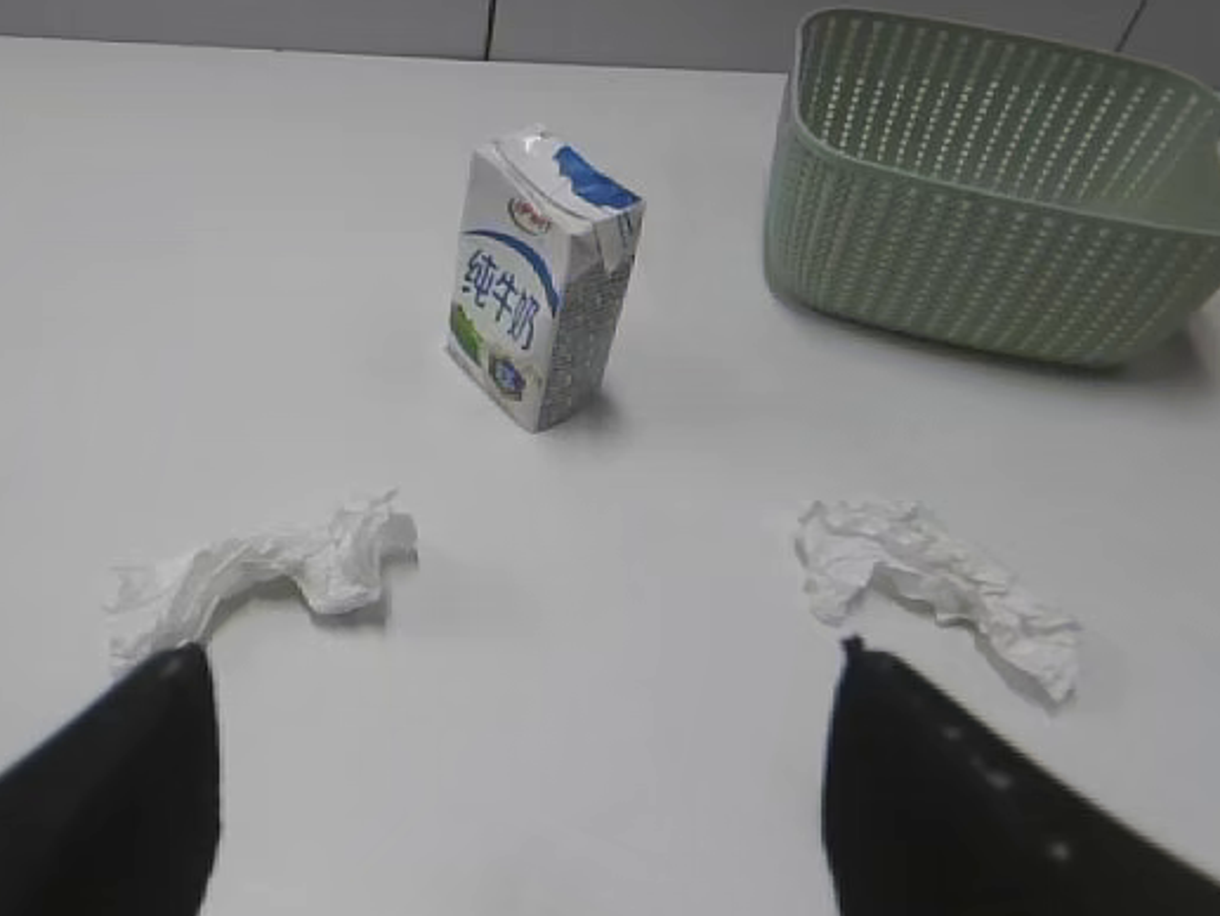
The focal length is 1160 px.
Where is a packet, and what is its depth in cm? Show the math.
Location: (543, 282)
Edge pixels: (518, 424), (565, 142)
Size in pixels = sqrt((565 - 518)^2 + (424 - 142)^2) = 286 px
True size ≈ 11.3 cm
Depth = focal length * true size / size in pixels = 1160 * 11.3 / 286 = 45.8 cm
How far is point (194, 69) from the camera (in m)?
0.647
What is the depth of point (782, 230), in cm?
53.0
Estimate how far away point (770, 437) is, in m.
0.486
